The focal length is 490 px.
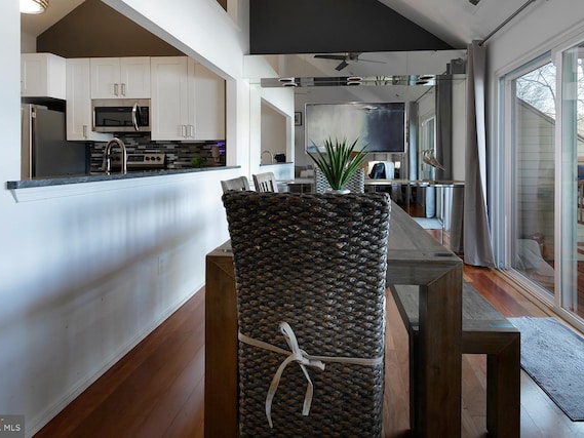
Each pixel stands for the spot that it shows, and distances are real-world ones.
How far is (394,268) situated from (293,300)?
1.10 ft

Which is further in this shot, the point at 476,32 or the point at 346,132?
the point at 346,132

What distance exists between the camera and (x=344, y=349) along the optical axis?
1.26 m

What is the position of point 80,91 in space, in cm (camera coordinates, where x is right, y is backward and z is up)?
(-243, -556, 146)

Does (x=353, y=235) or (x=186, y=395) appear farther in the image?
(x=186, y=395)

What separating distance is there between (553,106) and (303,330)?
3.24m

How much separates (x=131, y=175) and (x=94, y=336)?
857 mm

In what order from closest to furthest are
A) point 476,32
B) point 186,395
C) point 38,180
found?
point 38,180 → point 186,395 → point 476,32

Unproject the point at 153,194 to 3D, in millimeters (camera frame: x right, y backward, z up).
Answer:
(-849, -2972, 151)

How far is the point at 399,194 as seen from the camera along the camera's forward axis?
19.2ft

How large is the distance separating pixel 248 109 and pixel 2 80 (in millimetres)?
4171

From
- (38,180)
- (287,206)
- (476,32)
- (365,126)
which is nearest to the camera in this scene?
(287,206)

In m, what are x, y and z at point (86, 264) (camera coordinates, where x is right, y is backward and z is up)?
(-0.95, -2.25, -0.21)

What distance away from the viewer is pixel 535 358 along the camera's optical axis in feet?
8.59

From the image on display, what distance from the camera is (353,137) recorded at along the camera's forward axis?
236 inches

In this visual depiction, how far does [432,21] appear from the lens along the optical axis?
5.34 meters

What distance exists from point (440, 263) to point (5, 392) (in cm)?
152

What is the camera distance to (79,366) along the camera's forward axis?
2.17 m

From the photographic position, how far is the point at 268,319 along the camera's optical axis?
4.17 ft

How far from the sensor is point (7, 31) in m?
1.65

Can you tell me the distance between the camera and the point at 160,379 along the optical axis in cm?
231

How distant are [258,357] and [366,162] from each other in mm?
4878

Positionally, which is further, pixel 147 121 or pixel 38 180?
pixel 147 121
